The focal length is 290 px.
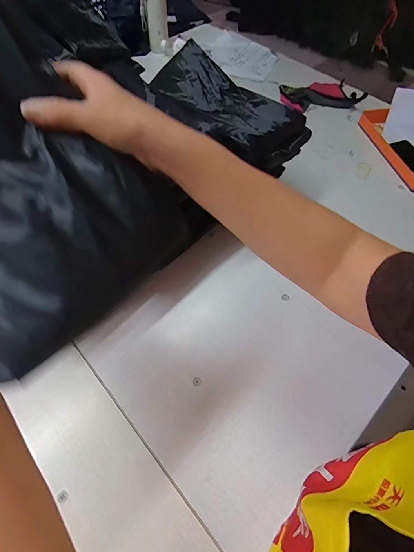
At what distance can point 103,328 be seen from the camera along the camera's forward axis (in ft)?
1.718

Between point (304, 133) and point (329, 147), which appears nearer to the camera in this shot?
point (304, 133)

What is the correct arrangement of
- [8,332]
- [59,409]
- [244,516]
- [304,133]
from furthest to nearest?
[304,133] > [59,409] > [244,516] > [8,332]

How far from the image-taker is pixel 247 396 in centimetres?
49.7

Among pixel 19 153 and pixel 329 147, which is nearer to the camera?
pixel 19 153

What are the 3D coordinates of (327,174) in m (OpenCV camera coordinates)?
(0.342, -0.288, 0.817)

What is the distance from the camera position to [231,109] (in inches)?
21.71

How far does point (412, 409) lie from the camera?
0.415 meters

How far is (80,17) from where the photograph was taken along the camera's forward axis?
89.3 cm

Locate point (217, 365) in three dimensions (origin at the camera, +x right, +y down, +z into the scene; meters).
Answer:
(0.019, 0.161, 0.520)

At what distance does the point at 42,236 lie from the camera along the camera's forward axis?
8.37 inches

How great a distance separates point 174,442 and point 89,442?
0.131 metres

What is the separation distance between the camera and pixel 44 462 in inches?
16.74

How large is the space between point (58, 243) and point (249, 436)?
0.414m

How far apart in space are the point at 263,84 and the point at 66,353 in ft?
3.447

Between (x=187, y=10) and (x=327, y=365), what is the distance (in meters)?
1.498

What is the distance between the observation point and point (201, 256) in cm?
55.4

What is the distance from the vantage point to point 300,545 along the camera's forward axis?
0.246 metres

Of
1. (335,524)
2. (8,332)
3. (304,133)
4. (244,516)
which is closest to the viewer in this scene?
(8,332)

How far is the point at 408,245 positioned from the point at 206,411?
0.683 meters

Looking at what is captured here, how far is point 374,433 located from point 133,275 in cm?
44.1

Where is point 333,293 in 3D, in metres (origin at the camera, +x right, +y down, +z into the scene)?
(0.129, 0.018, 0.293)

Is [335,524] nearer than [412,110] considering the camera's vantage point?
Yes
